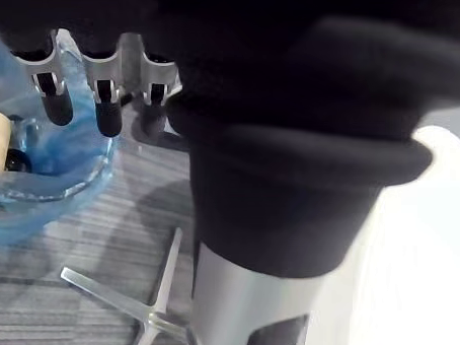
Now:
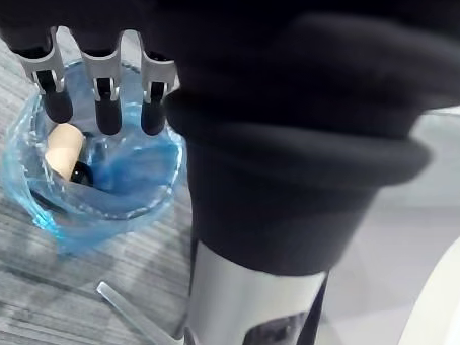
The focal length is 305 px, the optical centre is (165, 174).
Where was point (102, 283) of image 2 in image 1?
[66, 269]
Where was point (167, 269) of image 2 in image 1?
[130, 241]
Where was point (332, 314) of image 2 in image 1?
hidden
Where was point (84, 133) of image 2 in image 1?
[10, 117]
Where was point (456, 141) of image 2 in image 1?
hidden
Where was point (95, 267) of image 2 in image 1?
[55, 254]
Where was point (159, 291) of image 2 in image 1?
[127, 265]
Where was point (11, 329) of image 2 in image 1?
out of view
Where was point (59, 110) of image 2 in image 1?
on the gripper
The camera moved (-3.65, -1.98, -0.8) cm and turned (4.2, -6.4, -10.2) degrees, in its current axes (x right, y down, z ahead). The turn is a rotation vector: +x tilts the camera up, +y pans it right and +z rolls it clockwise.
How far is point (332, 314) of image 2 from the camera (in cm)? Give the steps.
Match in image 1: hidden, so can't triangulate
Depth by eye ~ 91.8 cm
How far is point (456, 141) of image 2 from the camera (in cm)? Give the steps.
Match in image 1: hidden, so can't triangulate
Depth by eye ~ 38.9 cm
